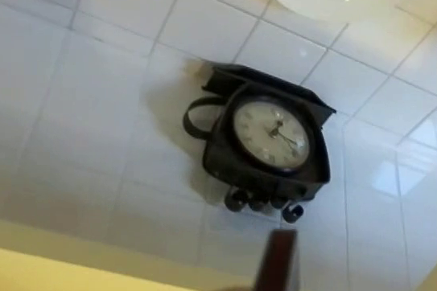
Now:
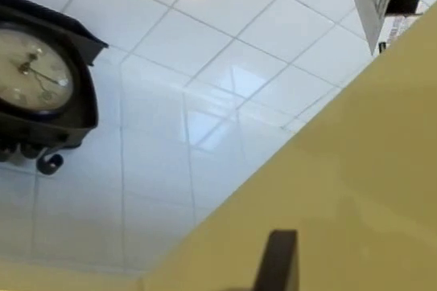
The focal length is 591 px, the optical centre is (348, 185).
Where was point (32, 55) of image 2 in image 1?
[279, 122]
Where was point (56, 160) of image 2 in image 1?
[298, 210]
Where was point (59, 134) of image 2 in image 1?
[299, 188]
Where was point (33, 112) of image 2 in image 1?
[279, 170]
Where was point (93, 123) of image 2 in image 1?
[326, 178]
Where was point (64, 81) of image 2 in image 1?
[302, 143]
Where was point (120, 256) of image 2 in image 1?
out of view
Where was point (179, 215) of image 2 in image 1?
[394, 263]
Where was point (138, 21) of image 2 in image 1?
[361, 89]
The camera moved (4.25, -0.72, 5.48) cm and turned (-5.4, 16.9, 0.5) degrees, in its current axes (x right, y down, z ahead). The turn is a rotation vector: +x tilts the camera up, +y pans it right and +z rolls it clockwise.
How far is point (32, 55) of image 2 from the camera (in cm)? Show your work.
In image 1: (279, 122)
Lens distortion: small
With the camera's turn undone = (279, 122) rotated by (5.4, -16.9, -0.5) degrees = (87, 58)
Parallax in x = 87 − 32 = 55 px
Pixels from centre = 87 − 348 = -261 px
Depth = (focal length × move right − pixels from centre × move ahead) ÷ parallax = (591 × 4.25 − (-261) × 5.48) ÷ 55 = (2511.75 − (-1430.28)) ÷ 55 = 3942.03 ÷ 55 = 71.7 cm
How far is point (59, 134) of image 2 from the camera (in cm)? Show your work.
In image 1: (299, 188)
Lens distortion: small
With the camera's turn undone = (299, 188) rotated by (5.4, -16.9, -0.5) degrees = (113, 131)
Parallax in x = 113 − 59 = 54 px
Pixels from centre = 113 − 348 = -235 px
Depth = (focal length × move right − pixels from centre × move ahead) ÷ parallax = (591 × 4.25 − (-235) × 5.48) ÷ 54 = (2511.75 − (-1287.8)) ÷ 54 = 3799.55 ÷ 54 = 70.4 cm
